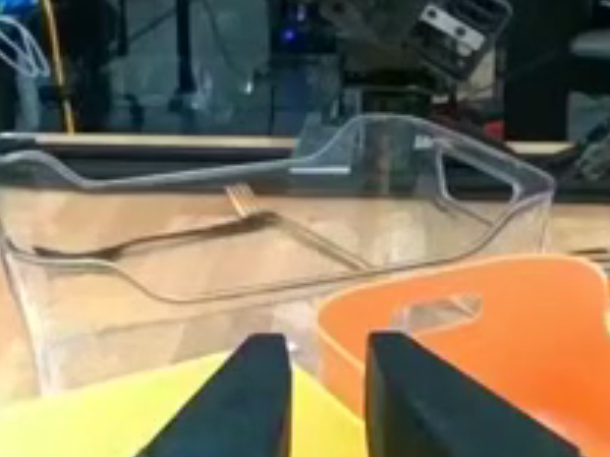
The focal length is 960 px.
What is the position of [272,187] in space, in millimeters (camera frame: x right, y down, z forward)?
(-27, -33, 762)

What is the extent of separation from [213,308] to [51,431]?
218 millimetres

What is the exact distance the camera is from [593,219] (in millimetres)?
710

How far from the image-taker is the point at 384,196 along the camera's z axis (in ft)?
2.391

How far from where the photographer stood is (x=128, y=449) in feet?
1.217

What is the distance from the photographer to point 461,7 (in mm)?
580

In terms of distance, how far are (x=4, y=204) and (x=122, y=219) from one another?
110mm

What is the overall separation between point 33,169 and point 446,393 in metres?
0.745

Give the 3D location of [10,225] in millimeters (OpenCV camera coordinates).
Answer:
(-223, -2, 706)

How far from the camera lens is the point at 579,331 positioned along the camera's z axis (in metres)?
0.434

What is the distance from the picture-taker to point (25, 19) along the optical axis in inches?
90.36

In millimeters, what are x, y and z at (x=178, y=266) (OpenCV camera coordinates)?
(-86, 25, 634)

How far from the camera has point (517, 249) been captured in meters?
0.667

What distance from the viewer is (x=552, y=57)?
3.436ft

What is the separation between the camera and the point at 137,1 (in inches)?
131.73

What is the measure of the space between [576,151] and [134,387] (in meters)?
0.491
